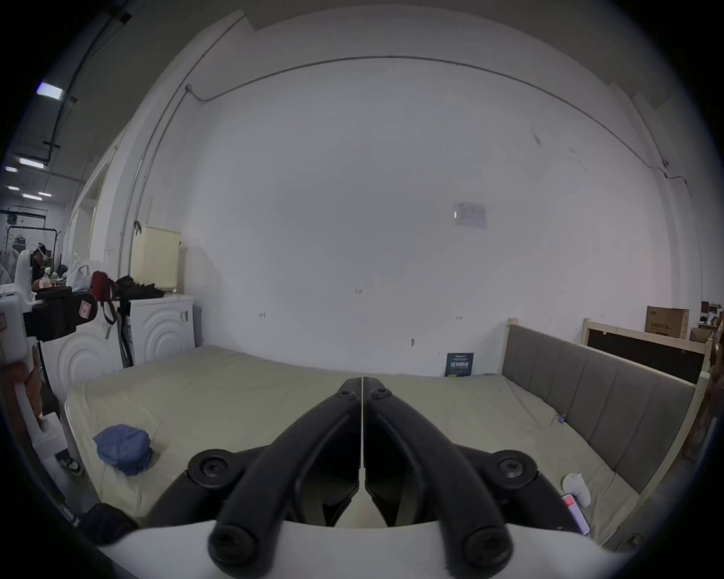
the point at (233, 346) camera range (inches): 54.5
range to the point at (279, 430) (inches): 22.7
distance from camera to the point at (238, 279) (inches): 54.3
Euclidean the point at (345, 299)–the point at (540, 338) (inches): 42.7
